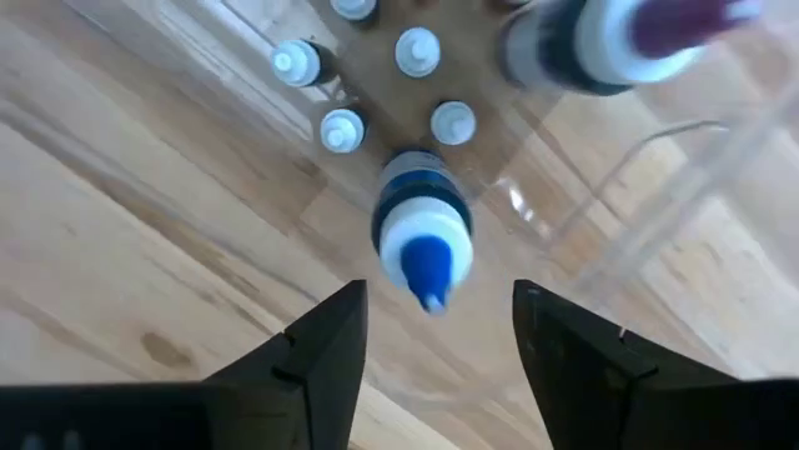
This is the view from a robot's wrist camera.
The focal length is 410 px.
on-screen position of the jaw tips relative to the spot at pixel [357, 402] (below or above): above
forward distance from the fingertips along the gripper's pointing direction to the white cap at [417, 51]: 2.7 inches
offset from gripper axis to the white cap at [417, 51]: 0.3 inches to the left; 2.5 inches up
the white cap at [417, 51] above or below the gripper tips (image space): above
